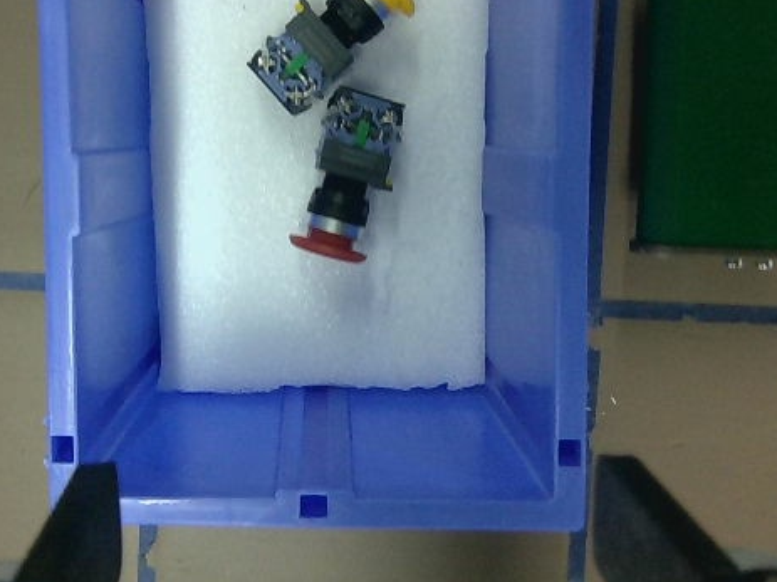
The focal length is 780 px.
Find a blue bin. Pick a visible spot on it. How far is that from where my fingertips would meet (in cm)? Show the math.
Where the fingertips would meet: pixel (350, 478), depth ≈ 16.0 cm
Blue bin: pixel (484, 457), depth ≈ 32.2 cm
Ahead = object depth − fingertip depth = 32.2 − 16.0 = 16.2 cm
Right of the fingertips ≈ 6.8 cm
Down from the fingertips ≈ 4.9 cm
Distance = √(ahead² + right² + down²) = √(16.2² + 6.8² + 4.9²) = 18.2 cm
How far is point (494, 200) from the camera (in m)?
0.363
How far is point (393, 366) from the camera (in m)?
0.391
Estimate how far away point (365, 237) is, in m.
0.387
